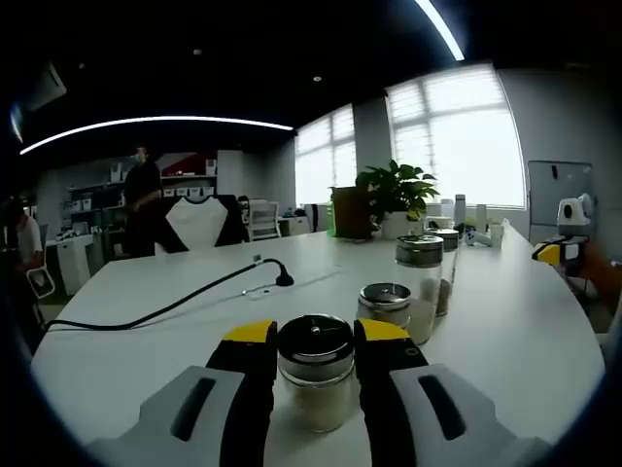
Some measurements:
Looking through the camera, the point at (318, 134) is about three hundred seventy-three centimetres away.
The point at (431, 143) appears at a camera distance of two hundred eleven centimetres.
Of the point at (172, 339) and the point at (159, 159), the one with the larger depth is the point at (159, 159).
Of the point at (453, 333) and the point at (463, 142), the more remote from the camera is the point at (463, 142).
